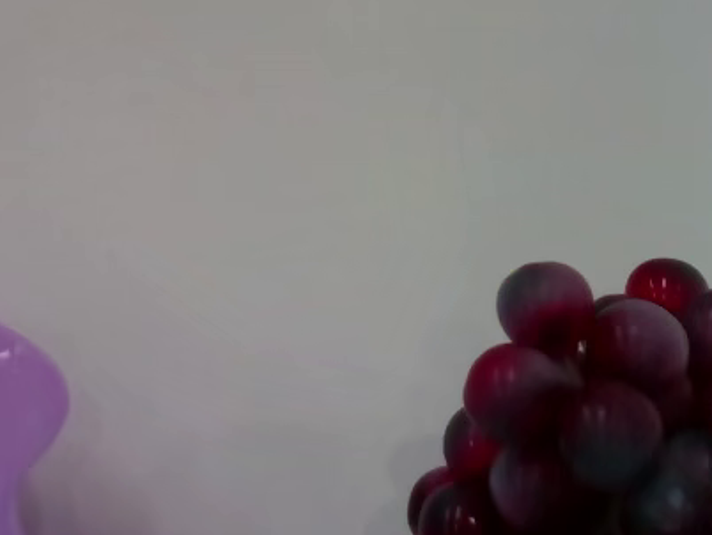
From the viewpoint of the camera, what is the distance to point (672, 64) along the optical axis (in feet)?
1.21

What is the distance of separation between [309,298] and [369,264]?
21 mm

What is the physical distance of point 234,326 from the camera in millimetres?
308

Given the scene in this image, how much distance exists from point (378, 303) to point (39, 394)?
0.10 meters

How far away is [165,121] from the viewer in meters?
0.39

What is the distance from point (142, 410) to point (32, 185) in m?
0.12

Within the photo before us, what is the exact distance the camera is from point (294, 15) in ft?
1.44

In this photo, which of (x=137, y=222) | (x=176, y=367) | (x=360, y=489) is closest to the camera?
(x=360, y=489)

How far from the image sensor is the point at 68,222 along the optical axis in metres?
0.36

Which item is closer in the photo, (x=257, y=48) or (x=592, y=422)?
(x=592, y=422)

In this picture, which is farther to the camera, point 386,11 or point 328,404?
point 386,11

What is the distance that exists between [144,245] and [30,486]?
91 millimetres

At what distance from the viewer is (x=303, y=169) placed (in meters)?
0.36

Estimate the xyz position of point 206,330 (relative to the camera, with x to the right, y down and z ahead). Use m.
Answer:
(-0.043, 0.018, 0.309)

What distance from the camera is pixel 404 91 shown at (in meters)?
0.38

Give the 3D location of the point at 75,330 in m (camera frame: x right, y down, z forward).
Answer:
(-0.082, 0.018, 0.318)

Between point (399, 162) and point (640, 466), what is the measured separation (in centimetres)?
17.8

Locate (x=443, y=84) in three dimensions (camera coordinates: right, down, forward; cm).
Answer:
(3.2, -6.6, 38.3)

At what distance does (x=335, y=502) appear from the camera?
25.7 centimetres

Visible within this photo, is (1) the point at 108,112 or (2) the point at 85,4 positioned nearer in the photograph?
(1) the point at 108,112

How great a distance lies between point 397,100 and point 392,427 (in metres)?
0.15

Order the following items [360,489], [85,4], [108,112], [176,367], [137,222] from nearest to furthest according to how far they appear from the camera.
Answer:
1. [360,489]
2. [176,367]
3. [137,222]
4. [108,112]
5. [85,4]

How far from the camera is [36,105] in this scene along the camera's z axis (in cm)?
41.8
